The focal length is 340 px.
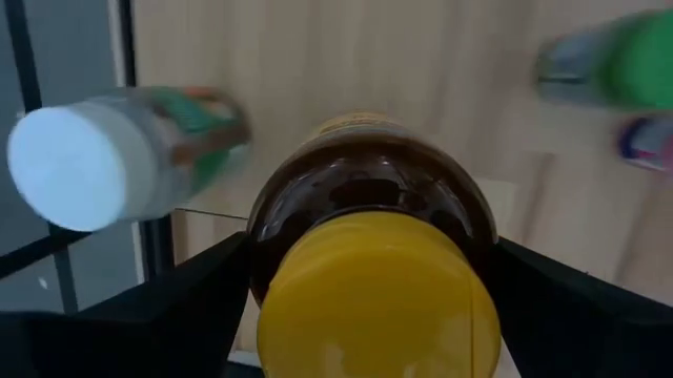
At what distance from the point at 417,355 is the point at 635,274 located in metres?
0.307

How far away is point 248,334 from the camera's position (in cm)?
32.1

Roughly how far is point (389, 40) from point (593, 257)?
0.780 ft

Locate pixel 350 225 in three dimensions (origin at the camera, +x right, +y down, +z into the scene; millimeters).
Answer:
(3, 7, 72)

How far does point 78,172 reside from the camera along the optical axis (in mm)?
118

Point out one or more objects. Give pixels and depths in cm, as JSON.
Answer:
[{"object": "amber bottle", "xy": [370, 214], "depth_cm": 7.7}]

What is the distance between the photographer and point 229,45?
0.688 feet

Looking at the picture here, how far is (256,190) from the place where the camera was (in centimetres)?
23.8

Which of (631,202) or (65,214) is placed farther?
(631,202)

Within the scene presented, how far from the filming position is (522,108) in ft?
0.802

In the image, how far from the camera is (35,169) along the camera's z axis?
119 millimetres

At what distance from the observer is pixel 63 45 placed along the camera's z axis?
1065 mm

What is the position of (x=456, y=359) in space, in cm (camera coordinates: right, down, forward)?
(2.3, 3.3, 6.6)

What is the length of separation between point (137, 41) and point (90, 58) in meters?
1.125

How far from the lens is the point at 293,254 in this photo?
7.1cm

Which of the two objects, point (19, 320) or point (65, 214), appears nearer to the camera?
point (19, 320)

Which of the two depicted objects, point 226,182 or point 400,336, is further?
point 226,182

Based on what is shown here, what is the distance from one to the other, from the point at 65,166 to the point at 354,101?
149mm
